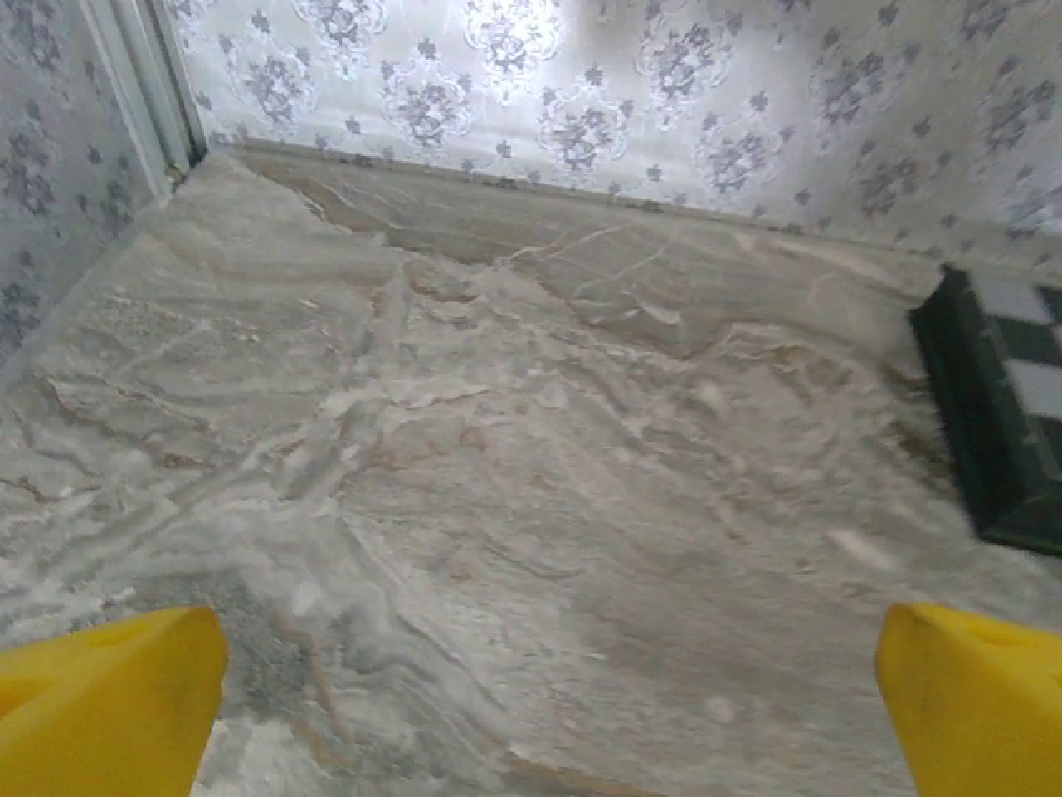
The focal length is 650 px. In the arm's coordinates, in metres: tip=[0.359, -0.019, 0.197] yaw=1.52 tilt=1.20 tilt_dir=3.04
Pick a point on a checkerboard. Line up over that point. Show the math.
Checkerboard: pixel (986, 331)
Where the gripper would land: below the image
Offset right in the image ≈ 0.273 m
Offset up in the image ≈ 0.247 m
Image right, in the arm's axes = (cos(yaw), sin(yaw)) = (cos(1.52), sin(1.52)) = (0.051, 0.999)
Image up, in the arm's axes = (-sin(yaw), cos(yaw)) = (-0.999, 0.051)
Move = offset right · image right + offset up · image up = 0.273 · (0.051, 0.999) + 0.247 · (-0.999, 0.051) = (-0.233, 0.285) m
Target = tip + move = (0.359, -0.019) + (-0.233, 0.285) = (0.126, 0.266) m
Length of the move = √((-0.233)² + 0.285²) = 0.368 m
Already lined up (within 0.02 m)? 0.368 ≥ 0.02, so no
